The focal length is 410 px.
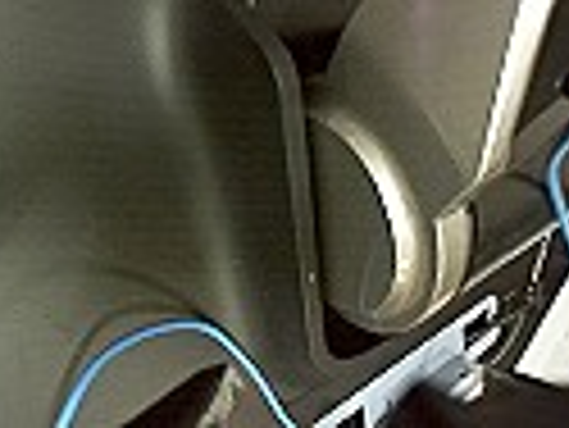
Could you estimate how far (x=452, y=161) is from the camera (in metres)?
0.136

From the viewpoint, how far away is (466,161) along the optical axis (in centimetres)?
13.3

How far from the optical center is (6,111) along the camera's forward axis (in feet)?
0.483

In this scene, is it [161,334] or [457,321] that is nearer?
[161,334]

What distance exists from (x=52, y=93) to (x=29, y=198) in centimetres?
4.1

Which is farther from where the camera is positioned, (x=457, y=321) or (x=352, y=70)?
(x=457, y=321)

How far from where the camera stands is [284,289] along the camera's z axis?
0.202 m

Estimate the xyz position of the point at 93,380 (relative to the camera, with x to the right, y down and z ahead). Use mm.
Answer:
(-86, 75, 181)

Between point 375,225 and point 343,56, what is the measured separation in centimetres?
6.6

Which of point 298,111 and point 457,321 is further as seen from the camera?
point 457,321

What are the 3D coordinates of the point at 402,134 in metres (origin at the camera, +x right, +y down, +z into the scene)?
(0.042, -0.028, 0.146)

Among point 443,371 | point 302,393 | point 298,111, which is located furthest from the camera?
point 443,371

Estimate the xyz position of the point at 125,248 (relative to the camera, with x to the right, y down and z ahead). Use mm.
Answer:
(-70, 15, 179)

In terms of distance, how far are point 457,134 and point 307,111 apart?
0.062 m

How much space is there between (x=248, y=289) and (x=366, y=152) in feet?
0.318

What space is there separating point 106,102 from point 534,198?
0.183m

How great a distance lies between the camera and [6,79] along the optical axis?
146 mm

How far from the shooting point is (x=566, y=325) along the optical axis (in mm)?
775

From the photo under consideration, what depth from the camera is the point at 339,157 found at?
0.164m

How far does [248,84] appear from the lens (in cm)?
16.4

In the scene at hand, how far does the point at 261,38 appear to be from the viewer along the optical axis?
158mm

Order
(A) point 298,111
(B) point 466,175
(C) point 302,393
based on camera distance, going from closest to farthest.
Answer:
(B) point 466,175 < (A) point 298,111 < (C) point 302,393

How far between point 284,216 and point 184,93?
0.068 m
